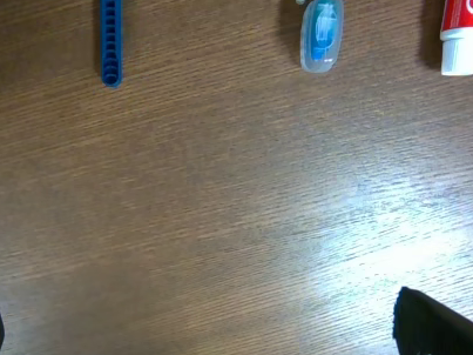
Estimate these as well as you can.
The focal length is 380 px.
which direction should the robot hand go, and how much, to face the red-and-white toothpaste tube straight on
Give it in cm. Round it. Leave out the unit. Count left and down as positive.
[-15, -6]

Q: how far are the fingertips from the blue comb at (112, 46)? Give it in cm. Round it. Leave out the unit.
17

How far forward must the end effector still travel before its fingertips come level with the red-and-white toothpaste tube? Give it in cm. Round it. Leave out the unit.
15

